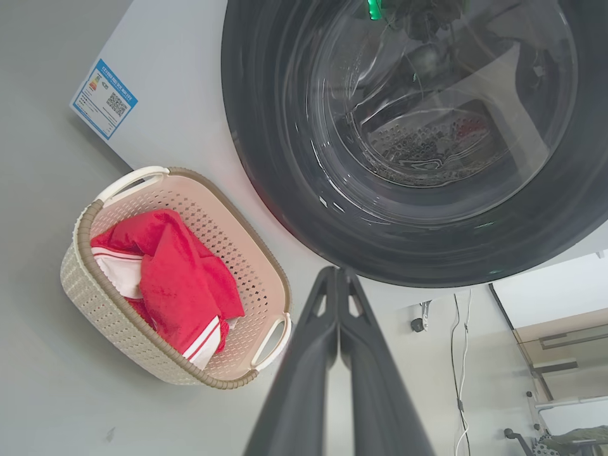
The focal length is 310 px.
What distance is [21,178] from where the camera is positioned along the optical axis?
0.376 metres

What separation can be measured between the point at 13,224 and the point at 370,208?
1.355 ft

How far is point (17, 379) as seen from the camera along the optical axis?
1.070 ft

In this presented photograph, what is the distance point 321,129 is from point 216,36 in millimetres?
161

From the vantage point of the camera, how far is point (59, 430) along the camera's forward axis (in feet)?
1.109

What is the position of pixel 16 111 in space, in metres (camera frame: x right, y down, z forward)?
(-0.337, -0.137, 0.385)

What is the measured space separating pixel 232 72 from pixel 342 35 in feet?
0.417

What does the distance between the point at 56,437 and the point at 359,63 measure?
1.732ft

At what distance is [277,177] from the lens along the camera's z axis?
1.340ft

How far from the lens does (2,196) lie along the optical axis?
1.171 feet

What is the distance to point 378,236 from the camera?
16.11 inches

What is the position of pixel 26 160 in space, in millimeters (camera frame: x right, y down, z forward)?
(-325, -79, 384)

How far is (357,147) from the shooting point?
0.396 metres

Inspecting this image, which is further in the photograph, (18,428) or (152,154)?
(152,154)

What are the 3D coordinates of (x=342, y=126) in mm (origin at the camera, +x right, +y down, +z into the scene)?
(48, -124, 386)

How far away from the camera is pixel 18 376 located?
1.074 ft

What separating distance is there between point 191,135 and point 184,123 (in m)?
0.016

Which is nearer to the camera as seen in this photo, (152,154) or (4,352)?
(4,352)

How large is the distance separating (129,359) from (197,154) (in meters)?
0.292

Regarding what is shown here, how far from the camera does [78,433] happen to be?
35.1cm
